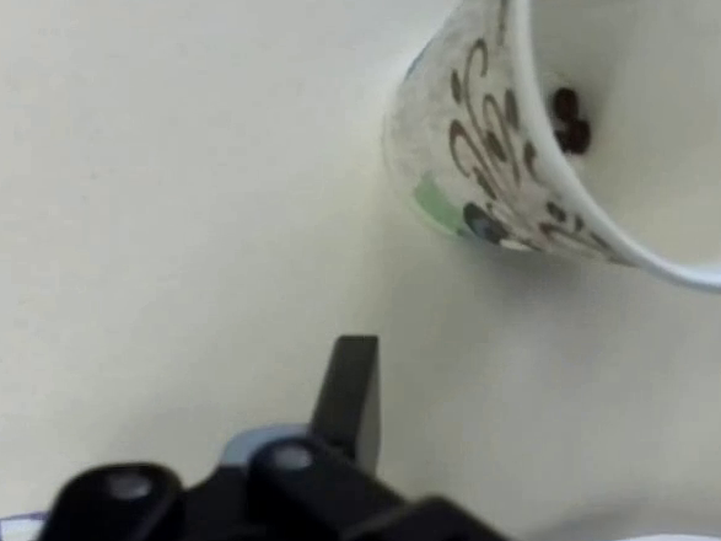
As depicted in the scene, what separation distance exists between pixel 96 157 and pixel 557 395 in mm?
146

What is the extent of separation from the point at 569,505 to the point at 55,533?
0.652 feet

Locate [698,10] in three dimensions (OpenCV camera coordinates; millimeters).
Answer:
(79, -61, 205)

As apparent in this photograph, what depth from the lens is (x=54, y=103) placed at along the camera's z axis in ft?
0.768

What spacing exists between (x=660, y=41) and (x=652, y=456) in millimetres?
132

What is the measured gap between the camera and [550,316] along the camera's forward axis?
26.9 cm

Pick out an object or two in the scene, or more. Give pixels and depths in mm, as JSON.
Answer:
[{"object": "patterned paper cup", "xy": [468, 139], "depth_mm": 180}]

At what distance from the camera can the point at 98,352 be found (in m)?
0.235

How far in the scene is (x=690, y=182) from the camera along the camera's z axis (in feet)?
0.710

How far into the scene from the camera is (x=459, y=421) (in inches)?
10.28

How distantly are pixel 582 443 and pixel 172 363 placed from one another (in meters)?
0.124

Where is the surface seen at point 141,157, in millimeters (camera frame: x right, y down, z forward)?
(-56, -29, 239)

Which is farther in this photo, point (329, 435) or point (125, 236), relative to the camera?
point (125, 236)

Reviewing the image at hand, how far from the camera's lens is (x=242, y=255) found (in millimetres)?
245

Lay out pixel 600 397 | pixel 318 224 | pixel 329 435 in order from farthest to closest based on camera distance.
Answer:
1. pixel 600 397
2. pixel 318 224
3. pixel 329 435

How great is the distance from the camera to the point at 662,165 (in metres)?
0.232

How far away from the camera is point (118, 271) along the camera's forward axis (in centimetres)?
23.7

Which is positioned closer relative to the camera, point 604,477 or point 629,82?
point 629,82
